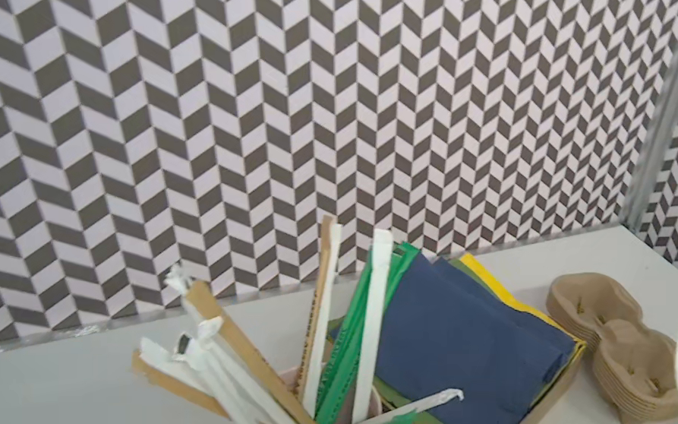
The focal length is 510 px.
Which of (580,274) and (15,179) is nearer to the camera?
(15,179)

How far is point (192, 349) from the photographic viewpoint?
0.294m

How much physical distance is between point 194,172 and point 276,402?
12.35 inches

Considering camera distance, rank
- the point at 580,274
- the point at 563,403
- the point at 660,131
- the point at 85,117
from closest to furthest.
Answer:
the point at 563,403, the point at 85,117, the point at 580,274, the point at 660,131

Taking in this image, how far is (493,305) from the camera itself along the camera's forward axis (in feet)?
1.602

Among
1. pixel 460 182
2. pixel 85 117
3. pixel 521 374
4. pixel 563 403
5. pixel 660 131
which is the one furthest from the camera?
pixel 660 131

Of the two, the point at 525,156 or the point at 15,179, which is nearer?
the point at 15,179

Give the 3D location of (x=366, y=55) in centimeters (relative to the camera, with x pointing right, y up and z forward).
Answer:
(4.0, 15.9, 60.7)

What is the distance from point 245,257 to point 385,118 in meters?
0.229

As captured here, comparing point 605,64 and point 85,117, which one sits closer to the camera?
point 85,117

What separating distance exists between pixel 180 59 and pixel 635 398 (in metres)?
0.534

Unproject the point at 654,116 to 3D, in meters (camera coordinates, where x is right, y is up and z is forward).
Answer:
(0.552, 0.165, 0.809)

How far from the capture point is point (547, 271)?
2.298 ft

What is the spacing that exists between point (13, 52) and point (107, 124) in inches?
2.96

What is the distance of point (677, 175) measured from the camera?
31.74 inches

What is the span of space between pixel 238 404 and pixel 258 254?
0.353 m

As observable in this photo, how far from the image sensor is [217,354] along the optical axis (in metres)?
0.308

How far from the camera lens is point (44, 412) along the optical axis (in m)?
0.522

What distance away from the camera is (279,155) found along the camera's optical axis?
2.045 feet

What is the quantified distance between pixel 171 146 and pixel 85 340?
0.202 m

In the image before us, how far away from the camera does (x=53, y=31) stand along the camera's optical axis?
518mm

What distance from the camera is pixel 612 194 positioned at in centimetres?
85.4

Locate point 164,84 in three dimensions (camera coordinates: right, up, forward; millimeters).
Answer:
(-147, 104, 558)
